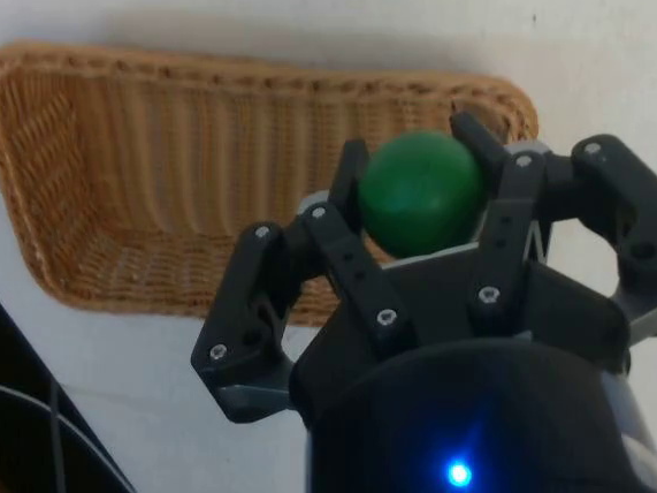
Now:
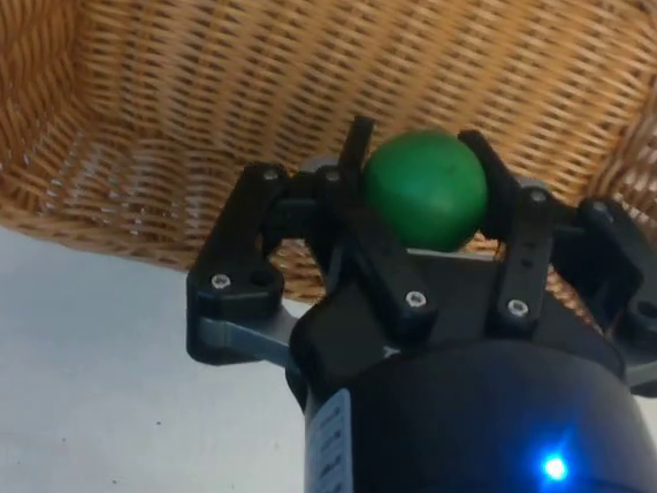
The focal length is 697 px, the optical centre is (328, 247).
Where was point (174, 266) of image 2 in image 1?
[176, 316]
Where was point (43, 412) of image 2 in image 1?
[163, 419]
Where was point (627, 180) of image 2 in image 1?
hidden
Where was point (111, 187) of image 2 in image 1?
[133, 273]
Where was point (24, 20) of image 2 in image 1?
[54, 196]
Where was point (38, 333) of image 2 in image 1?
[141, 365]
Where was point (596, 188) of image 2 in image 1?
hidden
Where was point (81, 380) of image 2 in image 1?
[179, 393]
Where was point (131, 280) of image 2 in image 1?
[184, 322]
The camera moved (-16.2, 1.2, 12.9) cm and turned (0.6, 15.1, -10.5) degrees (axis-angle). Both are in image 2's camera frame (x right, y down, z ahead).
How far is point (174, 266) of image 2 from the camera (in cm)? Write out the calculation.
In image 1: (176, 316)
Lens distortion: small
Without the rotation = (176, 316) rotated by (-0.6, -15.1, 10.5) degrees = (-45, 281)
Disparity in x = -45 − 174 = -219 px
Pixels from centre = -45 − 328 = -373 px
Depth = (focal length × move right − pixels from centre × move ahead) ÷ disparity = (697 × (-16.2) − (-373) × 12.9) ÷ (-219) = (-11291.4 − (-4811.7)) ÷ (-219) = -6479.7 ÷ (-219) = 29.6 cm
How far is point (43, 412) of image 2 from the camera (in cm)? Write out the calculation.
In image 1: (163, 419)
Lens distortion: small
Without the rotation = (163, 419) rotated by (-0.6, -15.1, 10.5) degrees = (-83, 392)
Disparity in x = -83 − 43 = -126 px
Pixels from centre = -83 − 328 = -411 px
Depth = (focal length × move right − pixels from centre × move ahead) ÷ disparity = (697 × (-16.2) − (-411) × 12.9) ÷ (-126) = (-11291.4 − (-5301.9)) ÷ (-126) = -5989.5 ÷ (-126) = 47.5 cm
